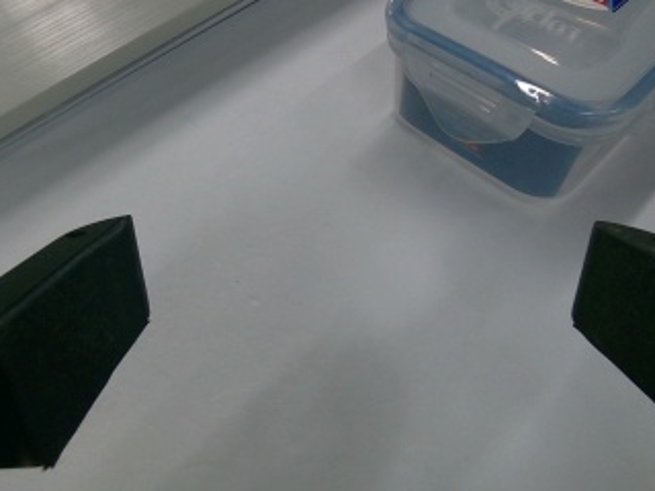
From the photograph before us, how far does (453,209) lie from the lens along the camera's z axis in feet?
0.561

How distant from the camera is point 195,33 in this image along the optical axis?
0.241 metres

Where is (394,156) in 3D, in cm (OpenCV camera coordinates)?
(2.8, -3.8, 18.7)

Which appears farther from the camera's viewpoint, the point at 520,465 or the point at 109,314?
the point at 520,465

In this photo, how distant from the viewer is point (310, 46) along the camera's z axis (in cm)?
23.1

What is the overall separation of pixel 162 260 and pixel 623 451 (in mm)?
161

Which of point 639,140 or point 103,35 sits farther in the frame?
point 103,35

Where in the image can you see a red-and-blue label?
(610, 3)

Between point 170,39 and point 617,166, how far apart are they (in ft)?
0.722

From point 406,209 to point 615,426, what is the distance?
3.79 inches

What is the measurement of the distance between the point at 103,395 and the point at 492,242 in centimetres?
14.3

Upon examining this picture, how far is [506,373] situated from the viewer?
0.451 feet

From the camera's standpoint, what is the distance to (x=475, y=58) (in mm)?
139

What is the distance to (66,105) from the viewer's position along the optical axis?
0.215 meters

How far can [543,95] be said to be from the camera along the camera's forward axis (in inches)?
5.11

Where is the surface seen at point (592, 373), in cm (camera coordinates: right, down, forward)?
(8.2, 4.0, 13.6)

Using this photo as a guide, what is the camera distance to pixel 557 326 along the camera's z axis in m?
0.144

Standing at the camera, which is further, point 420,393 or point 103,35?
point 103,35
